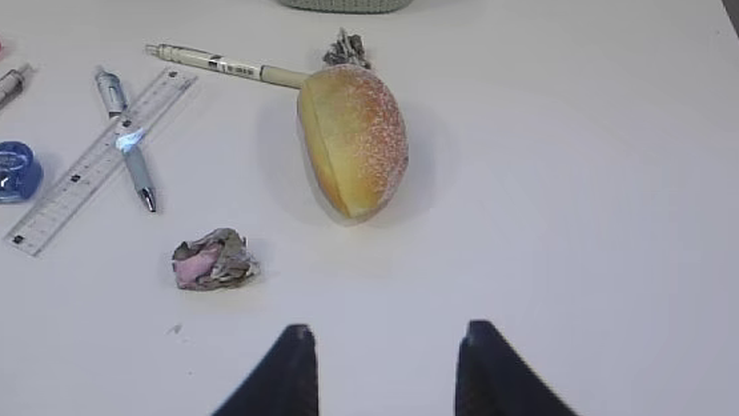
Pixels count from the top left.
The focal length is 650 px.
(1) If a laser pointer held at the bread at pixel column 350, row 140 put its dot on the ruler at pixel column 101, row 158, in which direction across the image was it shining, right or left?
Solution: left
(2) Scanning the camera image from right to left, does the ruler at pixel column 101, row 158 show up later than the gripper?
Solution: yes
